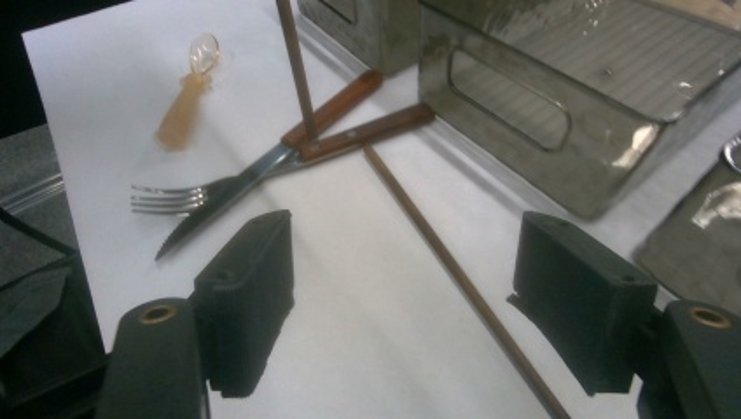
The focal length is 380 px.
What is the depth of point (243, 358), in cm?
7.0
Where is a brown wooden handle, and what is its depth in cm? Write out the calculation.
Pixel: (415, 116)
Endpoints: (303, 158), (430, 110)
Size in pixels = √((430 − 303)² + (158 − 110)²) = 136 px
Actual size ≈ 9.6 cm
Distance from the camera = focal length × actual size ÷ size in pixels = 380 × 9.6 ÷ 136 = 26.8 cm
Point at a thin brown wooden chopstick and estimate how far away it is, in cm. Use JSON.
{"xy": [544, 395], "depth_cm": 16.7}
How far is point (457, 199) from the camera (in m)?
0.23
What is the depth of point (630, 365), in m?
0.07
